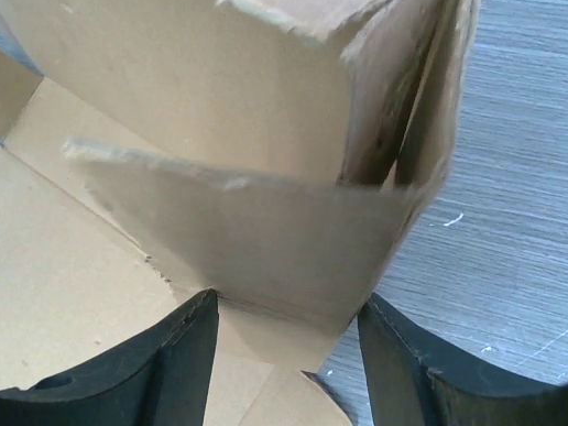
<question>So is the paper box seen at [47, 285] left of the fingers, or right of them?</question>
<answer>left</answer>
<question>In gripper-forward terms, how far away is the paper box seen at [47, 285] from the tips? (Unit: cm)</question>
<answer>8.1 centimeters</answer>
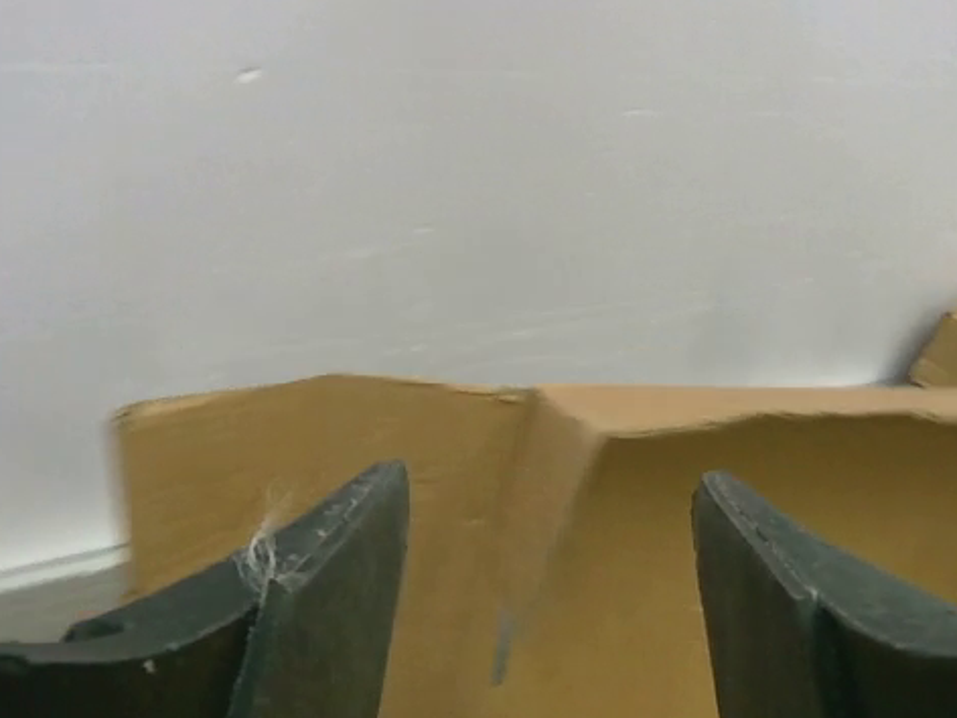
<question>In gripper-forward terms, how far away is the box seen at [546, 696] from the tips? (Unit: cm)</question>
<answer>1.9 centimeters</answer>
